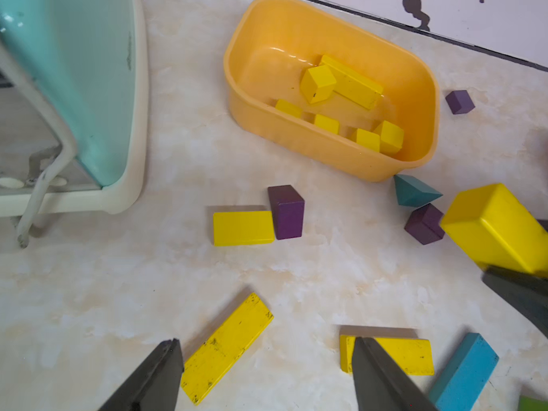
If the slanted long yellow bar at (227, 348) stays put, which way does the orange-yellow plastic tub at (315, 153) go to reach it, right or left?
Answer:
left
Does the upright purple block at (286, 212) measure more than 2 centimetres in width? Reply YES or NO.
Answer:
YES
Considering only the image's vertical axis, to reach the orange-yellow plastic tub at (315, 153), which way does the short yellow bar at (243, 228) need to move?
Answer:
up
From the upright purple block at (286, 212), is the slanted long yellow bar at (227, 348) down or up in the frame?
Answer:
down
